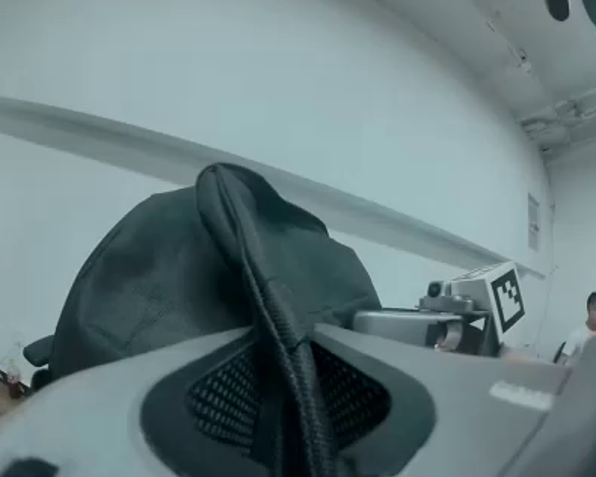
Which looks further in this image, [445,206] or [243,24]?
[445,206]

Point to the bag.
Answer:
(151,289)

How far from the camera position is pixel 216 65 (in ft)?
2.64

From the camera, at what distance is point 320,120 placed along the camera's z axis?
3.214ft

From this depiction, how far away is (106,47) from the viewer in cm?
62.0

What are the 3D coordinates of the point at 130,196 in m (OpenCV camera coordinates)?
(-0.766, -0.182, 0.868)

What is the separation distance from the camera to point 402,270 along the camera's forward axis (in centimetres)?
139.2

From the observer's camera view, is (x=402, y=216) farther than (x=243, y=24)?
Yes

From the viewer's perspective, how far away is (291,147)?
3.100ft

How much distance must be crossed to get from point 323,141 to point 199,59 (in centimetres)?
68.5

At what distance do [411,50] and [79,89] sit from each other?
190.3 centimetres

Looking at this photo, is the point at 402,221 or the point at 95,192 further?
the point at 402,221

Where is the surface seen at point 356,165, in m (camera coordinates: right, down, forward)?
(0.289, -0.349, 1.059)

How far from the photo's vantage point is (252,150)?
0.89m

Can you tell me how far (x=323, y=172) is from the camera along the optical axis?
39.49 inches

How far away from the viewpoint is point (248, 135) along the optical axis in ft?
2.88

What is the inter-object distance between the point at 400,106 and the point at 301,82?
606 mm

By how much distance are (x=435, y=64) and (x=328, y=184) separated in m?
1.30
